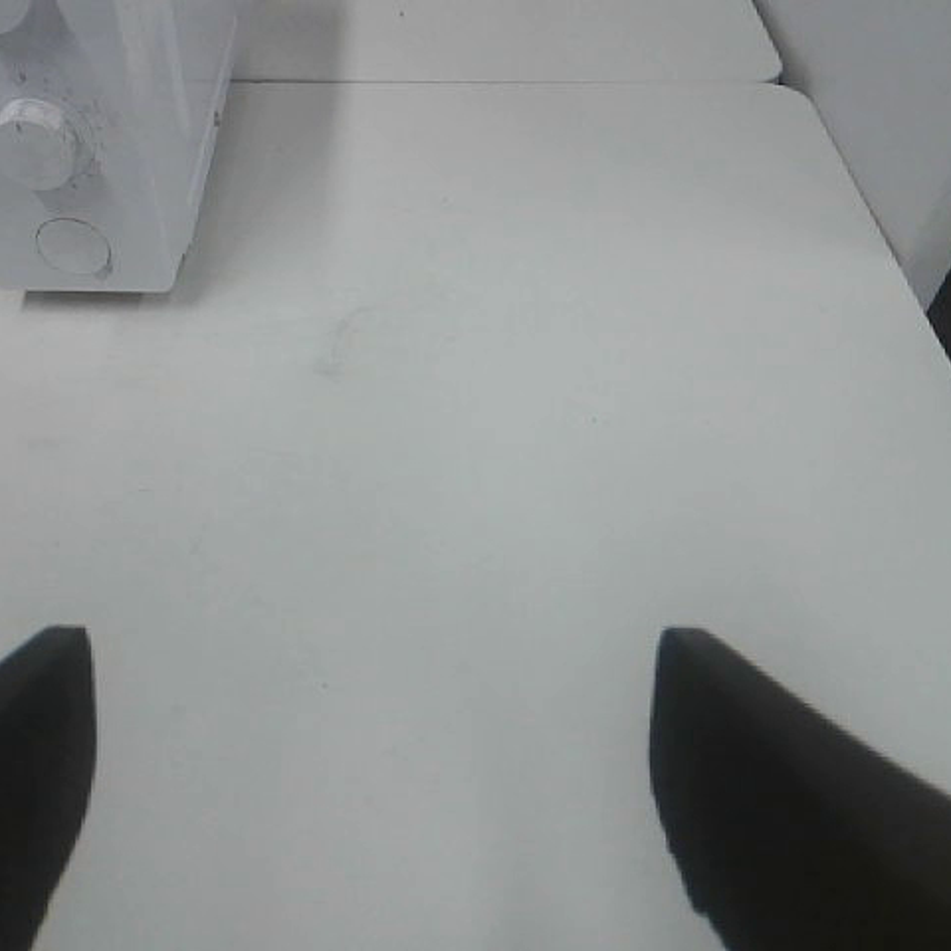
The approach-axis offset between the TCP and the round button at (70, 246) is 40 centimetres.
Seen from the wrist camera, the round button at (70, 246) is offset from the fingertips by 14 centimetres to the left.
